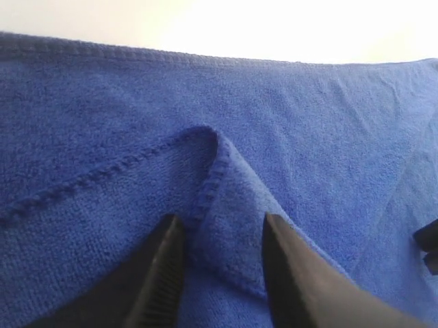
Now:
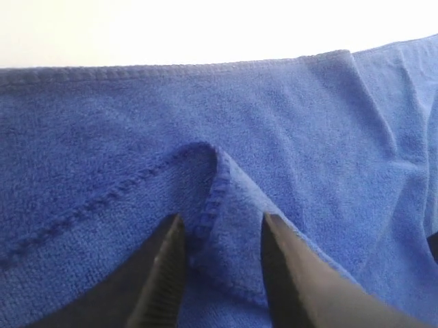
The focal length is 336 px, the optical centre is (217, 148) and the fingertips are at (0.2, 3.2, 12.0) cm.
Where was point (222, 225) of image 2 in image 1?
[219, 207]
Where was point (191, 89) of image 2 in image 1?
[194, 78]
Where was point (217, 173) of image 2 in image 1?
[217, 156]
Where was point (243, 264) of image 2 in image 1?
[238, 248]
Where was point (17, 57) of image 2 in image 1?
[29, 25]
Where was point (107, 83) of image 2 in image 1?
[115, 61]
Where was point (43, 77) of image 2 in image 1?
[53, 47]
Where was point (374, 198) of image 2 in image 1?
[368, 198]
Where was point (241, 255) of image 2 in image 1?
[236, 240]
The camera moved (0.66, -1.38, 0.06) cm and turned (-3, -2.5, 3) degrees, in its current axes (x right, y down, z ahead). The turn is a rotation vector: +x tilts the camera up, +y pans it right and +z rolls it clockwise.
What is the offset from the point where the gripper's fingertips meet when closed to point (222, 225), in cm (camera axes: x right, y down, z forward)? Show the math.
Same point in image 1: (219, 207)
Lens distortion: small
Corrected for the turn = (219, 207) rotated by (3, 2.5, -3) degrees = (236, 189)
Disparity in y = 189 - 225 = -36 px
Pixels from centre = 189 - 148 = 41 px
Depth = (focal length * move down - pixels from centre * move ahead) / disparity = (336 * (-1.38) - 41 * 0.06) / (-36) = (-463.68 - 2.46) / (-36) = -466.14 / (-36) = 12.9 cm
Right of the camera = (x - centre x) * depth / focal length = (222 - 217) * 12.9 / 336 = 0.2 cm
Down from the camera = (y - centre y) * depth / focal length = (225 - 148) * 12.9 / 336 = 3.0 cm
Offset = (right, down, depth) - fingertips = (0.2, 3.0, 12.9) - (0.2, 3.2, 12.0) = (0.0, -0.2, 0.9) cm
Would closing now pinch that exact spot? maybe
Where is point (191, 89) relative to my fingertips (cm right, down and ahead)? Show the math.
Same point in image 1: (194, 78)
Lens distortion: small
Corrected for the turn = (194, 78) rotated by (3, 2.5, -3) degrees = (204, 61)
Disparity in y = 61 - 89 = -28 px
Pixels from centre = 61 - 148 = -87 px
Depth = (focal length * move down - pixels from centre * move ahead) / disparity = (336 * (-1.38) - (-87) * 0.06) / (-28) = (-463.68 - (-5.22)) / (-28) = -458.46 / (-28) = 16.4 cm
Right of the camera = (x - centre x) * depth / focal length = (191 - 217) * 16.4 / 336 = -1.3 cm
Down from the camera = (y - centre y) * depth / focal length = (89 - 148) * 16.4 / 336 = -2.9 cm
Offset = (right, down, depth) - fingertips = (-1.3, -2.9, 16.4) - (0.2, 3.2, 12.0) = (-1.5, -6.1, 4.4) cm
Would closing now pinch that exact spot? no
